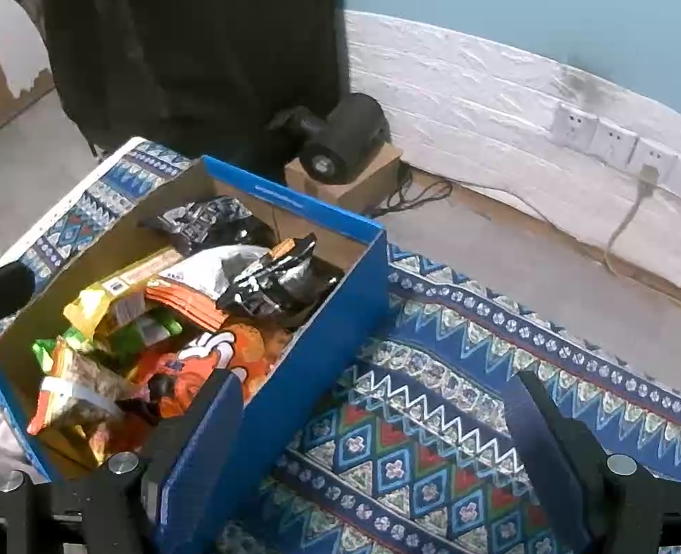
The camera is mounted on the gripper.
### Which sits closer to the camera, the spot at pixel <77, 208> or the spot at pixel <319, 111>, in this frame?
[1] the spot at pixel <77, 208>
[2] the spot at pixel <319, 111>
[1]

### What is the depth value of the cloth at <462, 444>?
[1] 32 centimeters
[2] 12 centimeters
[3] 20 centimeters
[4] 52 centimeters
[1]

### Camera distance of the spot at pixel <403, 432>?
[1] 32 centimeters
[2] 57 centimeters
[1]

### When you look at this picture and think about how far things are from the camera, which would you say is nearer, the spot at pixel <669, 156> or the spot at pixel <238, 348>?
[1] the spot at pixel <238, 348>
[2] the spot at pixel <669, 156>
[1]

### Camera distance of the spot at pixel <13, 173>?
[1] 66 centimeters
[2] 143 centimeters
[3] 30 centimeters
[2]

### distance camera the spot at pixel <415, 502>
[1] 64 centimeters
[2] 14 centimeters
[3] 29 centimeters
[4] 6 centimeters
[3]

